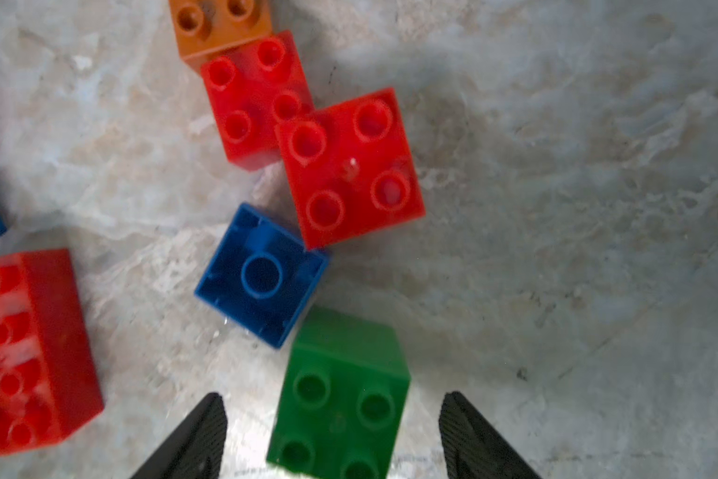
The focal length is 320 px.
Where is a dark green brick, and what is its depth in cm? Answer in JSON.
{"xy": [341, 435], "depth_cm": 7.9}
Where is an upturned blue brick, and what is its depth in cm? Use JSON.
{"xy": [261, 274], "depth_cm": 10.3}
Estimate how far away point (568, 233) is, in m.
0.11
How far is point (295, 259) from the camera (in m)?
0.11
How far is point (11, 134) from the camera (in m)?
0.12
